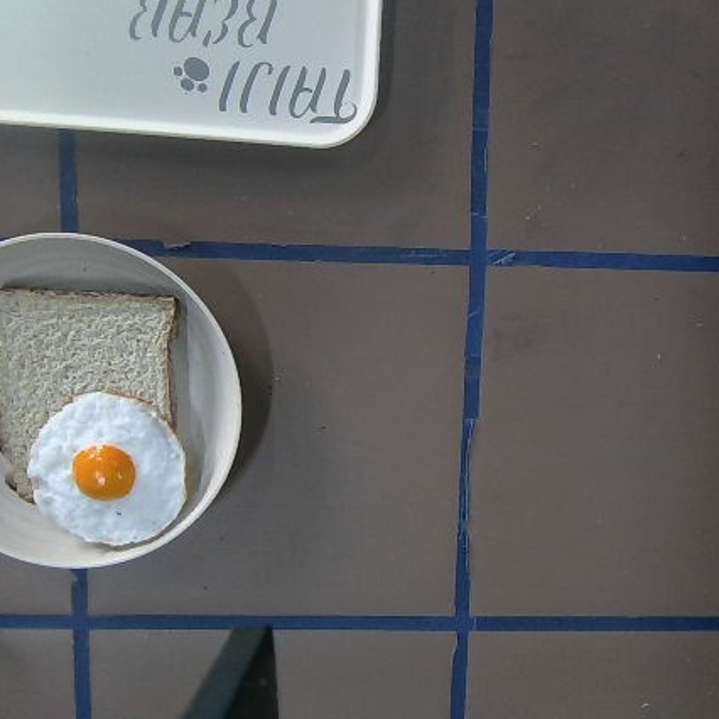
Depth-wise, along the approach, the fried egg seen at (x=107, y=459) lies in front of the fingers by 29.5 centimetres.
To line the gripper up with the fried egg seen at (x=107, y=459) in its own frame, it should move 21.3 centimetres to the left and 3.7 centimetres down.
